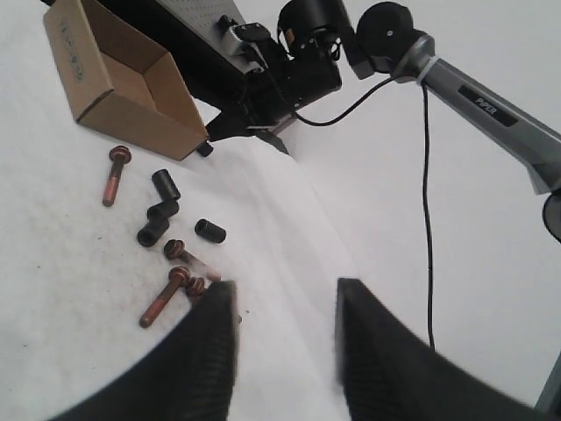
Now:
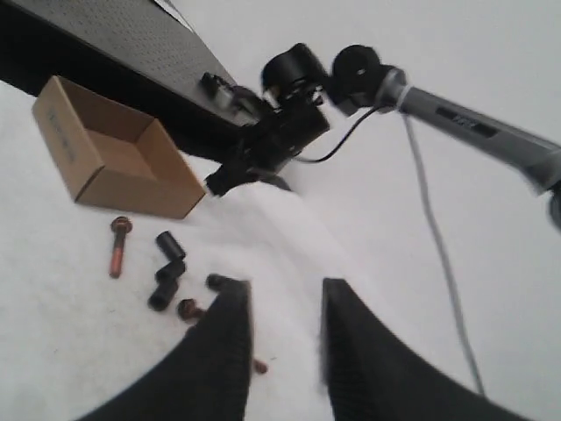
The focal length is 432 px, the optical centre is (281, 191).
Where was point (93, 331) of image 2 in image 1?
[79, 254]
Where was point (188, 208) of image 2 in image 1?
[188, 151]
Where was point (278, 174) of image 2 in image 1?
[277, 134]
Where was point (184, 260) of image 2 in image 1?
[178, 201]
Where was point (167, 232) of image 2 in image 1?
[165, 171]
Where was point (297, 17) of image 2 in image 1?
out of view
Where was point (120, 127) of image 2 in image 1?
[131, 54]
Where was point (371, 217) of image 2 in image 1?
[363, 195]
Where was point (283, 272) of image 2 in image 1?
[270, 232]
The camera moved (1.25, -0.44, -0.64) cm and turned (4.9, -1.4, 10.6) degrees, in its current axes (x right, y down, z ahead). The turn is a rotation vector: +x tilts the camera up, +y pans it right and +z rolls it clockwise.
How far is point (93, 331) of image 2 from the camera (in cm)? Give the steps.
Same point in image 1: (79, 254)
Lens distortion: small
Corrected for the turn = (79, 254) rotated by (-4.9, 1.4, -10.6) degrees = (106, 327)
Disparity in x = 106 - 93 = 13 px
Pixels from centre = 106 - 281 = -175 px
Depth = (focal length × move right - pixels from centre × move ahead) / disparity = (432 × 1.25 - (-175) × (-0.64)) / 13 = (540 - 112) / 13 = 428 / 13 = 32.9 cm
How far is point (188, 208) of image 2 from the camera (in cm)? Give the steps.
Same point in image 1: (188, 151)
Lens distortion: small
Corrected for the turn = (188, 151) rotated by (-4.9, 1.4, -10.6) degrees = (197, 205)
Disparity in x = 197 - 188 = 9 px, too small to triangulate
Depth ≈ 52.7 cm
